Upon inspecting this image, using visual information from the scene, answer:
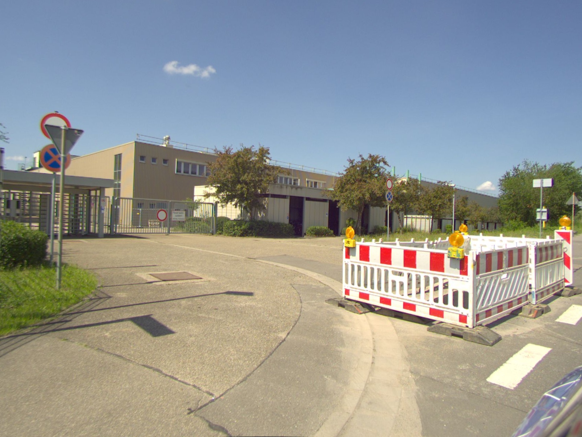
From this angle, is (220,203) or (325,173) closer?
(220,203)

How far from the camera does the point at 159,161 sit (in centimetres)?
3978

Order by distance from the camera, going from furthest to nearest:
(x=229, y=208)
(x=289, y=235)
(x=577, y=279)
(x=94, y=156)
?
1. (x=94, y=156)
2. (x=229, y=208)
3. (x=289, y=235)
4. (x=577, y=279)

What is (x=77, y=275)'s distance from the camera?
6.71m

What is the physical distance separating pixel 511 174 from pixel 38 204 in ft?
151

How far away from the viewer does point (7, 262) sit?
6859 millimetres

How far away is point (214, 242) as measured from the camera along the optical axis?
16860 mm

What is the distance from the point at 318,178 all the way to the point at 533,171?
2946 centimetres

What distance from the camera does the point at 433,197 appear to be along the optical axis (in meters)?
33.9

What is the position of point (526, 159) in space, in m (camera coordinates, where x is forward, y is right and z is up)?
(40.51, 25.10, 6.07)

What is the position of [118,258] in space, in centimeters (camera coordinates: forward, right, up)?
(988, -485, -108)

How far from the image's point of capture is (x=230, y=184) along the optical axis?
23.8 metres

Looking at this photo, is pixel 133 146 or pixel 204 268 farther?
pixel 133 146

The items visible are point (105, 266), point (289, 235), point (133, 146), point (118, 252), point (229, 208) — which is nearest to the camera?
point (105, 266)

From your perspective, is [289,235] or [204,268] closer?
[204,268]

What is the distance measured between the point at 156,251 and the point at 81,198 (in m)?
9.19

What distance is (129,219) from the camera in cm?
2039

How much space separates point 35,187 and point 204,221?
399 inches

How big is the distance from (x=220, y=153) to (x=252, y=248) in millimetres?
10400

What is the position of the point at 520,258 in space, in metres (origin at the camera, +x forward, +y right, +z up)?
(5.89, 3.55, -0.60)

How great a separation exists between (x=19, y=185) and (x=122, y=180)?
24080mm

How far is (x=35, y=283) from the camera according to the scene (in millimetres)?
5721

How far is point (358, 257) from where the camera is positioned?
6195 mm
